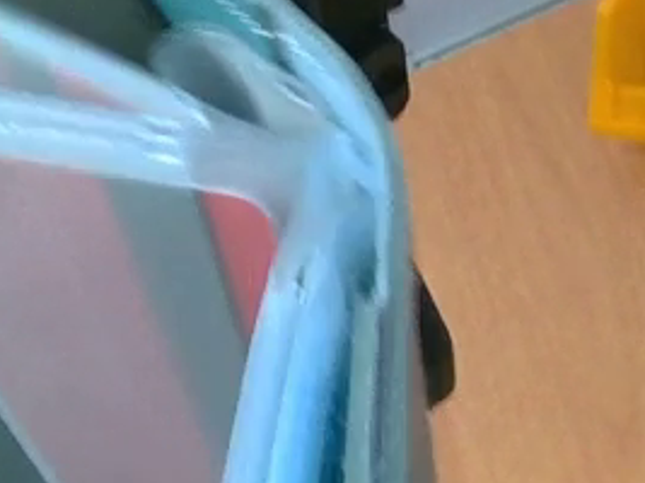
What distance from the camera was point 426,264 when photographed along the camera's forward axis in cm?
54.4

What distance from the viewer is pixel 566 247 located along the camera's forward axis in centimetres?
50.8

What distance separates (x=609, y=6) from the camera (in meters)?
0.492

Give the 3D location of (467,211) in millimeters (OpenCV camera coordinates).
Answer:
(84, -17, 555)

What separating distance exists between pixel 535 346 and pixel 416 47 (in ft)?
1.096

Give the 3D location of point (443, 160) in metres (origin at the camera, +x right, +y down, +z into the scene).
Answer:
(0.075, -0.050, 0.590)

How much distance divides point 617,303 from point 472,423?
9.4 cm

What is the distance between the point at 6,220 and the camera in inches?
4.38

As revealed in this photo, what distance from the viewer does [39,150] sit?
0.100 metres

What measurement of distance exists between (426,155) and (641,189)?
0.464 feet

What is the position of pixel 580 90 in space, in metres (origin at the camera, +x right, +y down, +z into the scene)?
(0.156, -0.091, 0.572)

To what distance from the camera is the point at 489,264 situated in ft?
1.718

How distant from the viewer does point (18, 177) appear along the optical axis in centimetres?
10.5

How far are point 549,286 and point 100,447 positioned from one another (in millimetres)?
387

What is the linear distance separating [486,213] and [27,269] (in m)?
0.451

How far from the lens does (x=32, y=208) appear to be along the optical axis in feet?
0.354

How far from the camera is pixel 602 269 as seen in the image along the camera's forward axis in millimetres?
489
